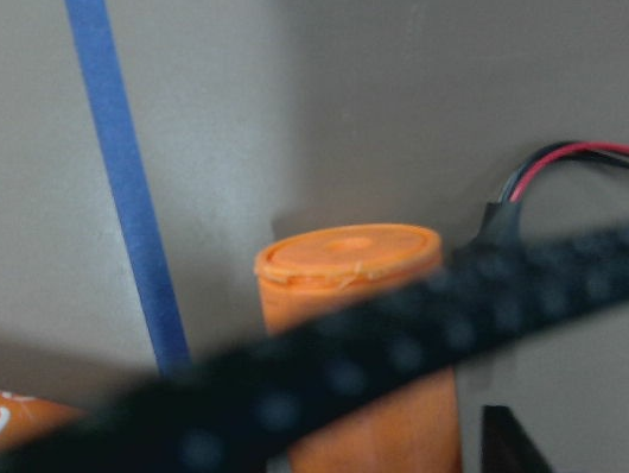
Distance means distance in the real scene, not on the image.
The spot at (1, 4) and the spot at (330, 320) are 11.8 cm apart.
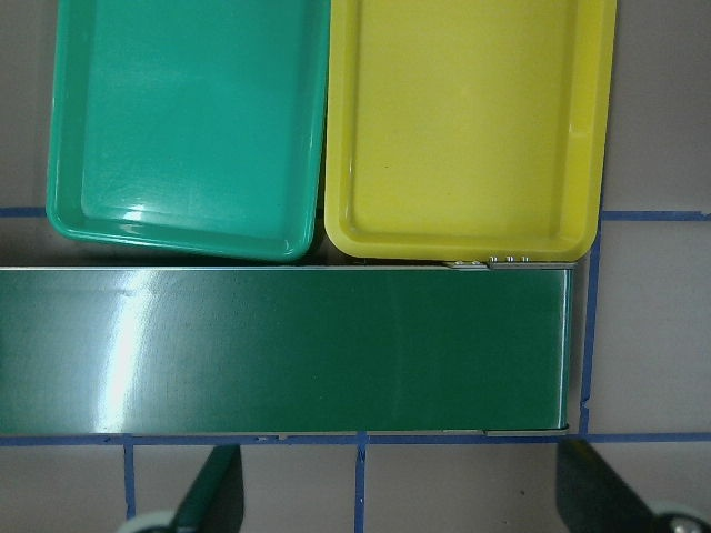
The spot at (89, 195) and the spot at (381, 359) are 32.9 cm apart.
